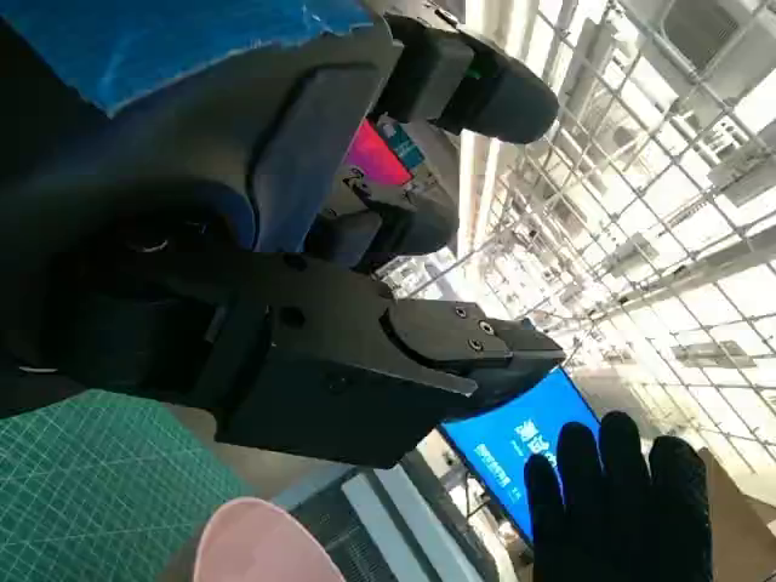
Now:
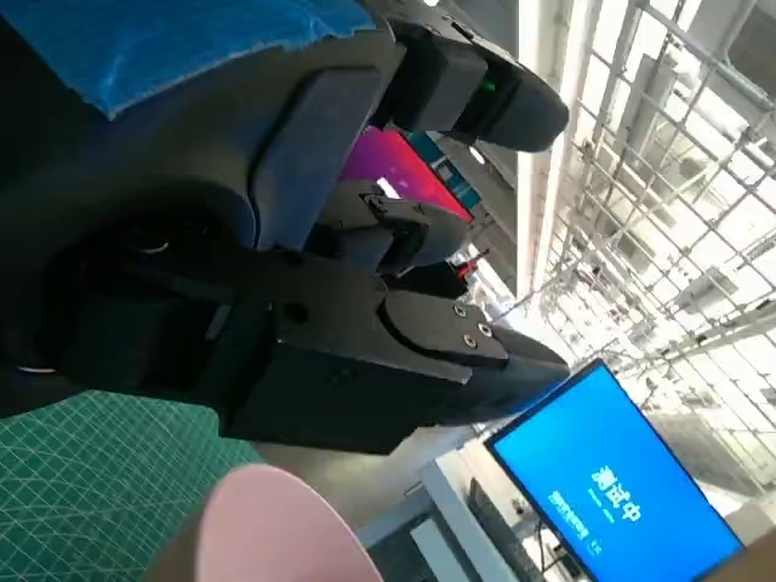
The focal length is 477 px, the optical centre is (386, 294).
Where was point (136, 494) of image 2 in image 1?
[18, 464]
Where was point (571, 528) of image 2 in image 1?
[495, 476]
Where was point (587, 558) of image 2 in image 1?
[508, 503]
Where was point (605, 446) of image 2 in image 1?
[529, 401]
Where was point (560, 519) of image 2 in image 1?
[485, 469]
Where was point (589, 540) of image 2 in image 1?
[511, 487]
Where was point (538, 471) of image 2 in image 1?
[466, 425]
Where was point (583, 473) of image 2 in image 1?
[508, 426]
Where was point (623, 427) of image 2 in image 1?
[546, 383]
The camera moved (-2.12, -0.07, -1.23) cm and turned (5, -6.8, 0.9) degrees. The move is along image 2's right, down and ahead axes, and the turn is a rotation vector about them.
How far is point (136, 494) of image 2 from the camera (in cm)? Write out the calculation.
Match in image 1: (18, 464)
Lens distortion: small
Without the rotation = (18, 464) rotated by (-5, 6.8, -0.9) degrees = (93, 502)
Shift in x = 93 - 136 = -43 px
Pixels from centre = 93 - 386 = -293 px
Depth = (focal length × move right - pixels from centre × move ahead) / shift = (477 × (-2.12) - (-293) × (-1.23)) / (-43) = (-1011.24 - 360.39) / (-43) = -1371.63 / (-43) = 31.9 cm
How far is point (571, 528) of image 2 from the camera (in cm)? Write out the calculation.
Match in image 1: (495, 476)
Lens distortion: small
Without the rotation = (495, 476) rotated by (-5, 6.8, -0.9) degrees = (566, 531)
Shift in x = 566 - 571 = -5 px, too small to triangulate
Depth ≈ 108.8 cm
